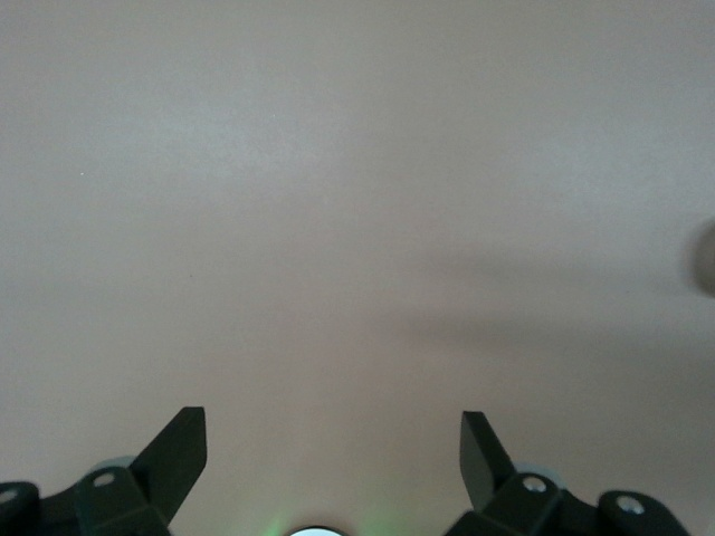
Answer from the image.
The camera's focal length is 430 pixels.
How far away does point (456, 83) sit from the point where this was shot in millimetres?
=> Roughly 578 mm
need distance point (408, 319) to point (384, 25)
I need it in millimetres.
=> Roughly 404 mm
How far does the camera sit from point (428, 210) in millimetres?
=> Roughly 609 mm
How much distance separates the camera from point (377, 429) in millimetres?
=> Roughly 669 mm
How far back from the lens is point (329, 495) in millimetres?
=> Roughly 693 mm
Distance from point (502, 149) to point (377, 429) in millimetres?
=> Roughly 452 mm
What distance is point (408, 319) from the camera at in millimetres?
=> Roughly 637 mm
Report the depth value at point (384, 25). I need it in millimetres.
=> Roughly 567 mm
